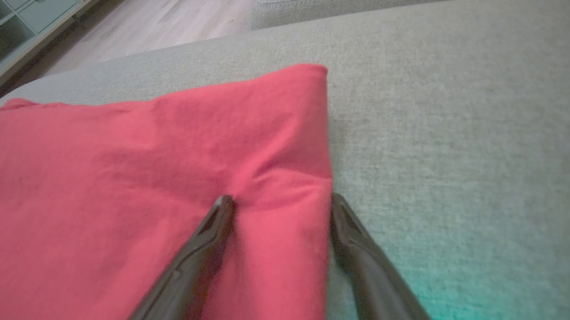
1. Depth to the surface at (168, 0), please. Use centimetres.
170.3 cm, roughly.
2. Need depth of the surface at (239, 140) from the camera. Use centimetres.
About 10.7 cm.
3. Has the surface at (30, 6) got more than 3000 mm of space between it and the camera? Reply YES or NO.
NO
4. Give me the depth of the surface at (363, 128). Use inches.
4.8 in, roughly.
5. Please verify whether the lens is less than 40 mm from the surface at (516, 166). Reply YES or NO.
NO
